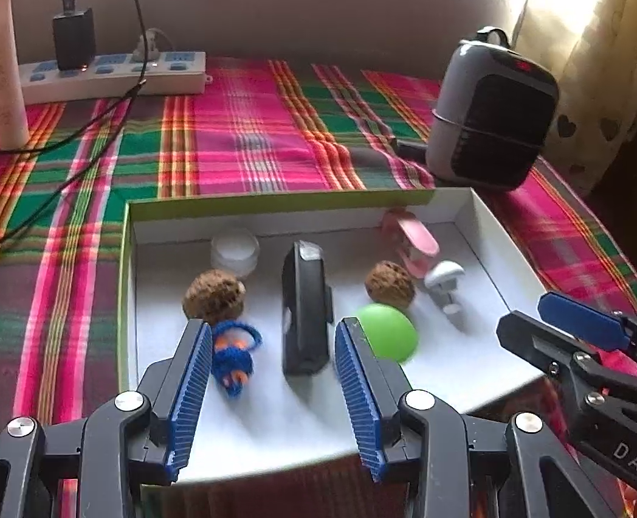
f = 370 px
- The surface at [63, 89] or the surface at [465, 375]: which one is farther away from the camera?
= surface at [63, 89]
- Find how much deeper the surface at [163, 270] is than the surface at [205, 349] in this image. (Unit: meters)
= 0.093
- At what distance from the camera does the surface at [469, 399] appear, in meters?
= 0.192
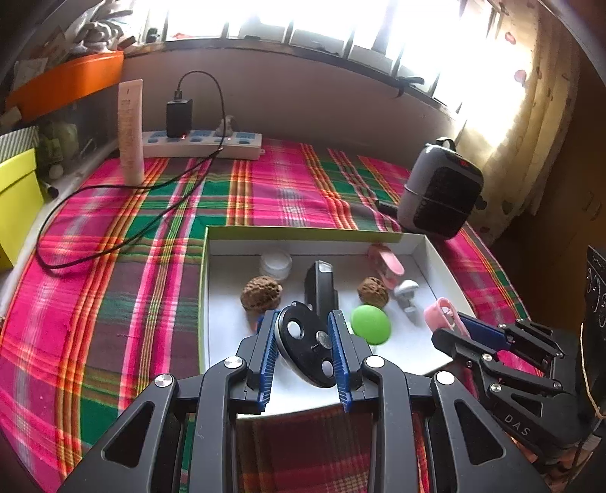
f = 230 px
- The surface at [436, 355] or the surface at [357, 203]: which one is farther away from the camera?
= surface at [357, 203]
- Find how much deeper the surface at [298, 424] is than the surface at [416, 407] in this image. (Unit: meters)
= 0.064
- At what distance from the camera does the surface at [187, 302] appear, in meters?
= 0.169
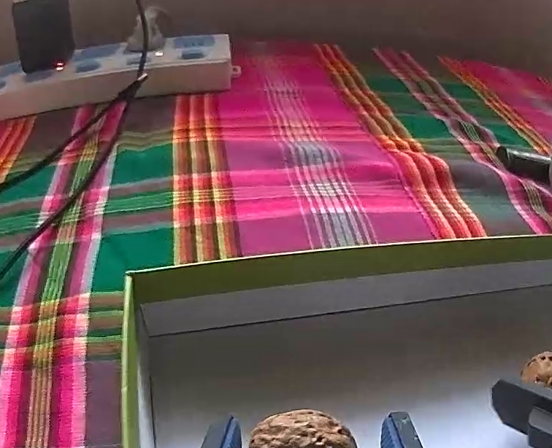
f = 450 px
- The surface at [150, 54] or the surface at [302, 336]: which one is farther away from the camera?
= surface at [150, 54]
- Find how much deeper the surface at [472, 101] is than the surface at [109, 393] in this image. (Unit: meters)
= 0.229
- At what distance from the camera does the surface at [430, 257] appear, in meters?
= 0.166
